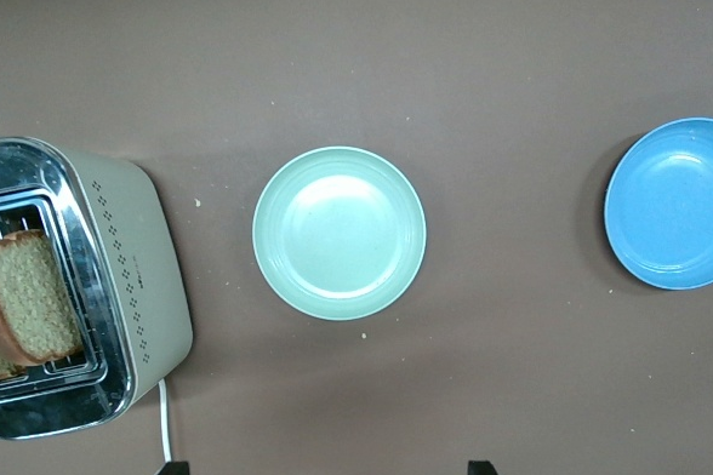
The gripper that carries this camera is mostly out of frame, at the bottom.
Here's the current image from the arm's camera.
Which way must you shift to be aligned with the toaster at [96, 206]: left or right? Tell me briefly.
Answer: Pretty sure it's left.
sideways move needed to align with the bread at [21, 303]? Tell me briefly.
Answer: 25.3 centimetres left, roughly.
how much further does the gripper need to advance to be level with the mint-green plate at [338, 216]
Tell me briefly.
Answer: 40.1 centimetres more.
Project the fingertip-to-bread at [21, 303] vector onto the approach axis: how long is it? Tell me briefly.
Answer: Estimated 20.0 centimetres.
How far must the jaws travel forward to reach the level of the toaster? Tell me briefly.
Answer: 24.3 centimetres forward.
